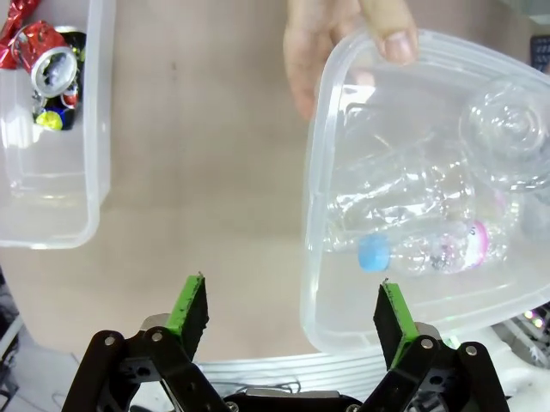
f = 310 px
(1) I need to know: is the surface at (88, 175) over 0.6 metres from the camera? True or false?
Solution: false
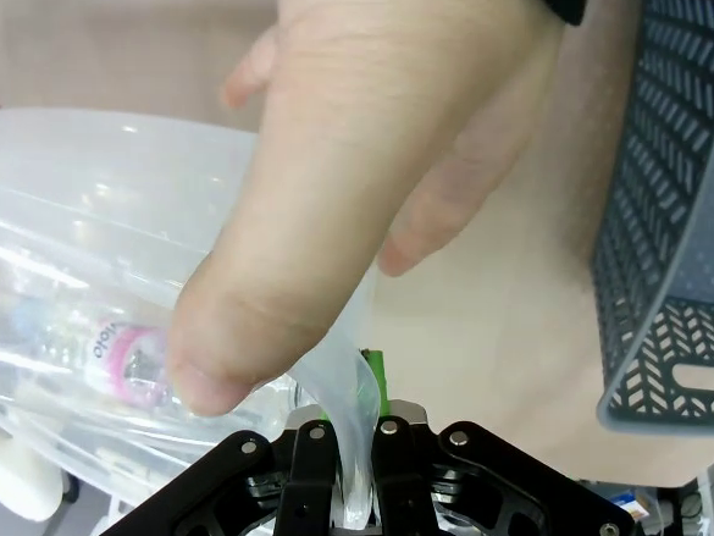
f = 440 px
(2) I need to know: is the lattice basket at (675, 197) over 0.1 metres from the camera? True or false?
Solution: true
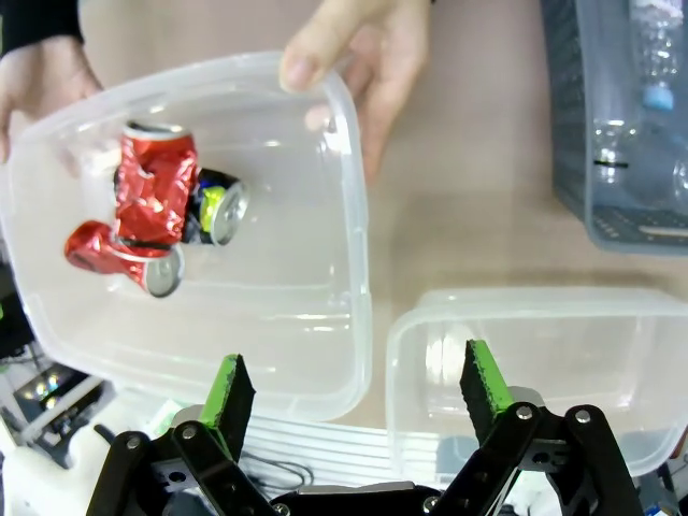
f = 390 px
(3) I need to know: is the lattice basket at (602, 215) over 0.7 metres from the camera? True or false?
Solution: false
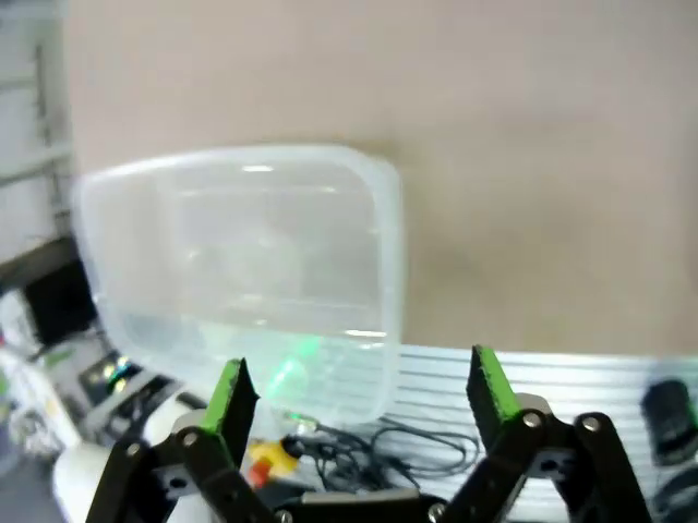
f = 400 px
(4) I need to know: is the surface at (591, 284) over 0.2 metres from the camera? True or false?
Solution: true
